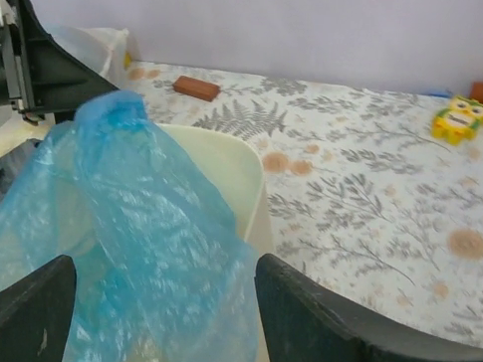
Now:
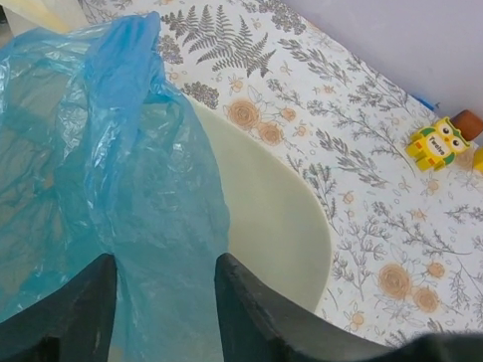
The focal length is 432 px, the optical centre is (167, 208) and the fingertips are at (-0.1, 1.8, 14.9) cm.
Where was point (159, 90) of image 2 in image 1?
[131, 121]
